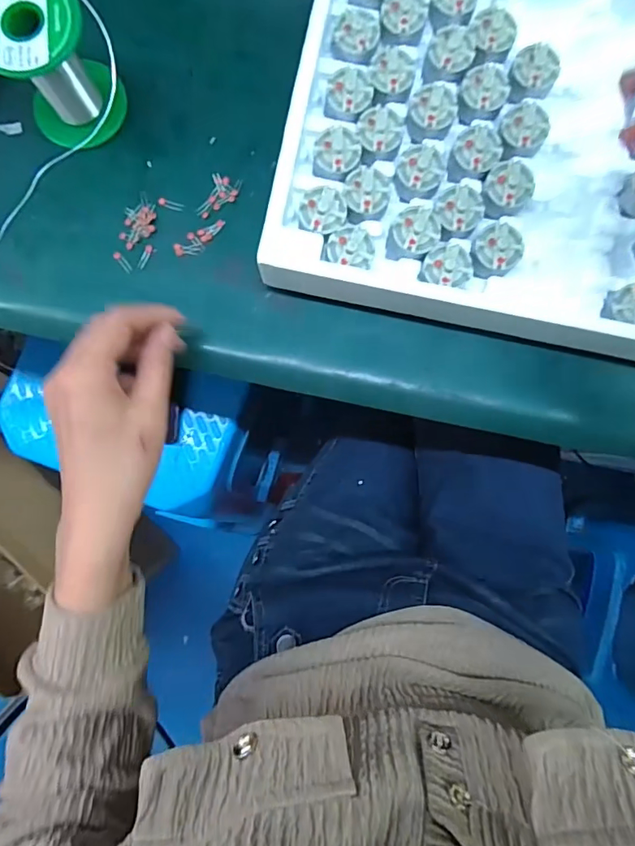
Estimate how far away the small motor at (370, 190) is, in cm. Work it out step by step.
Opposite edges: (364, 166), (364, 220)
True size ≈ 3.6 cm
Size in the image = 220 - 166 = 54 px
Focal length ≈ 480 px
Depth = focal length · true size / size in the image = 480 · 3.6 / 54 = 32.0 cm
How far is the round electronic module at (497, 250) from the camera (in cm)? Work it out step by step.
Opposite edges: (497, 221), (497, 276)
True size ≈ 3.6 cm
Size in the image = 276 - 221 = 55 px
Depth = focal length · true size / size in the image = 480 · 3.6 / 55 = 31.4 cm
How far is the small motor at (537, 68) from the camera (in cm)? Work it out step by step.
Opposite edges: (537, 43), (537, 98)
True size ≈ 3.7 cm
Size in the image = 98 - 43 = 55 px
Depth = focal length · true size / size in the image = 480 · 3.7 / 55 = 32.3 cm
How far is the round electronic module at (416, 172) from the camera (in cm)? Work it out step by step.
Opposite edges: (419, 144), (419, 198)
True size ≈ 3.6 cm
Size in the image = 198 - 144 = 54 px
Depth = focal length · true size / size in the image = 480 · 3.6 / 54 = 32.0 cm
